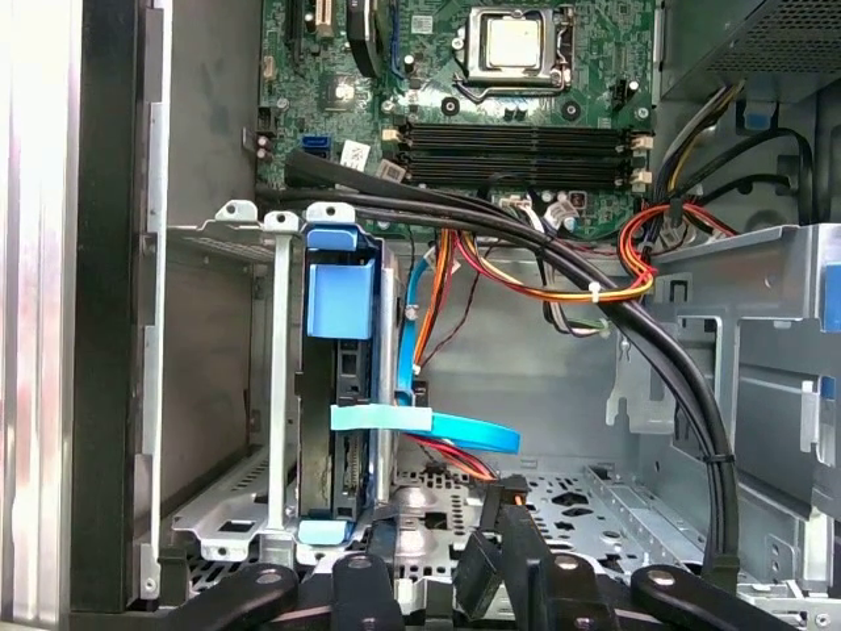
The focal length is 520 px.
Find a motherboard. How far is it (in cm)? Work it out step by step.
Pixel: (460, 95)
Edges: (259, 111), (651, 120)
Span in pixels = sqrt((651 - 259)^2 + (120 - 111)^2) = 392 px
Physical span ≈ 24.1 cm
Depth = focal length * physical span / span in pixels = 520 * 24.1 / 392 = 32.0 cm
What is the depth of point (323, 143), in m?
0.32
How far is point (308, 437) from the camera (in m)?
0.19
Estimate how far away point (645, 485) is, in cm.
31.3
